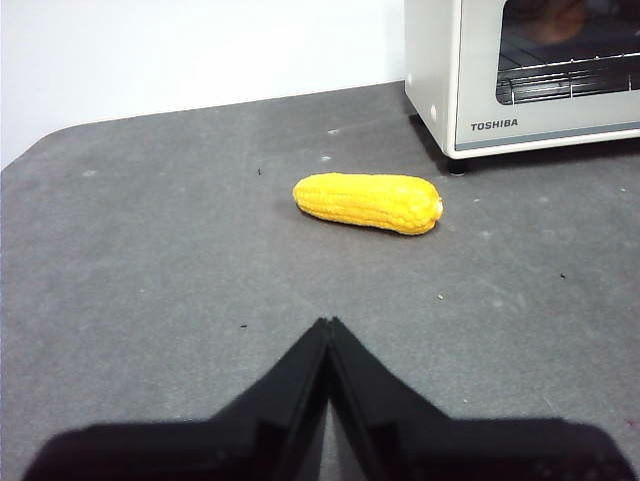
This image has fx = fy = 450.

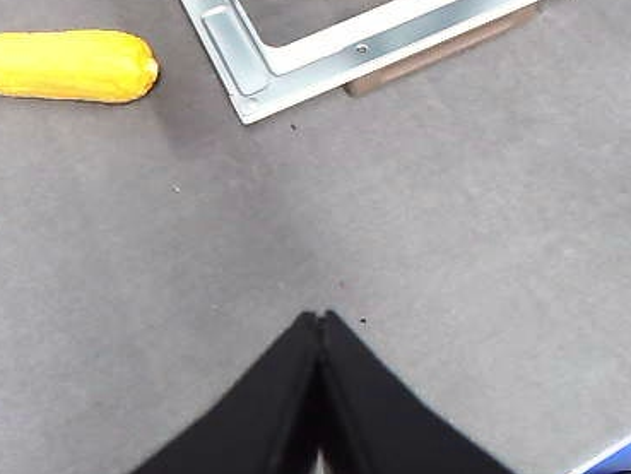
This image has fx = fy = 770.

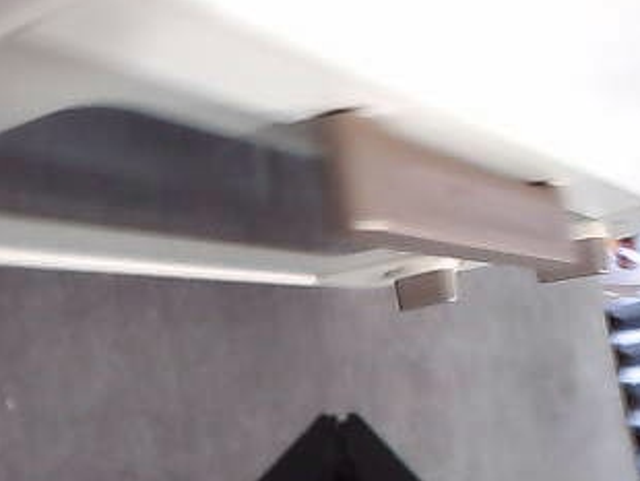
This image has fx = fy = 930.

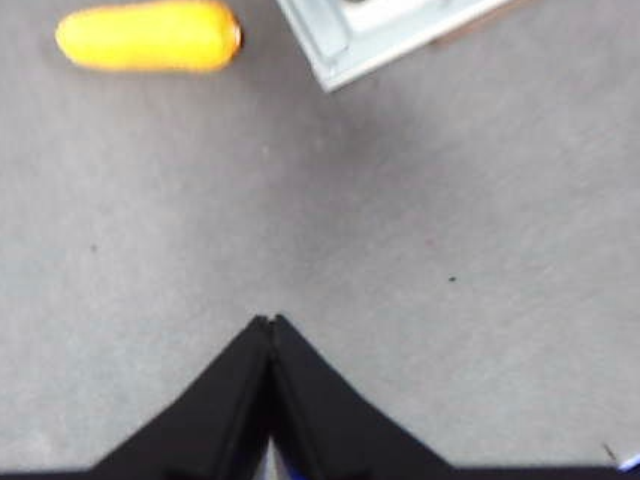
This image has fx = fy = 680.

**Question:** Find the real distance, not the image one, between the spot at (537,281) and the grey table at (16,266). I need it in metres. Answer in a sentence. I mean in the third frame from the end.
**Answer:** The estimated distance from the grey table at (16,266) to the spot at (537,281) is 0.313 metres.

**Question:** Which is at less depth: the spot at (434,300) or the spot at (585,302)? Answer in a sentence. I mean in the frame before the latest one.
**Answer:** Comparing the spot at (434,300) with the spot at (585,302), the nearer to the camera is the spot at (434,300).

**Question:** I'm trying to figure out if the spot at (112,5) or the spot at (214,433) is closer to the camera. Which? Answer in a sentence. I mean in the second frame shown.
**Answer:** Between the spot at (112,5) and the spot at (214,433), the one more in the foreground is the spot at (214,433).

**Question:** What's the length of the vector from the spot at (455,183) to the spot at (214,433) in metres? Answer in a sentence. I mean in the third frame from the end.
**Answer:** The 3D distance between the spot at (455,183) and the spot at (214,433) comes to 0.407 metres.

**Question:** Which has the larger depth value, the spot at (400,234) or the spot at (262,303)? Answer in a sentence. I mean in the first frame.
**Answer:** Given the spot at (400,234) and the spot at (262,303), the farther one from the lens is the spot at (400,234).

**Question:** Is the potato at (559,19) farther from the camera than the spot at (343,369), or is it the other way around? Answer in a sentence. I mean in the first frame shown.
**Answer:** Of the pair the potato at (559,19) and the spot at (343,369), the one farther out is the potato at (559,19).

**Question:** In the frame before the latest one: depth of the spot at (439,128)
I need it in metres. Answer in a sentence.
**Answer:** The spot at (439,128) sits 0.221 metres from the camera.

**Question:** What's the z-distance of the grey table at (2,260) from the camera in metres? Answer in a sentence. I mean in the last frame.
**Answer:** The z-distance from the camera to the grey table at (2,260) is 0.464 metres.

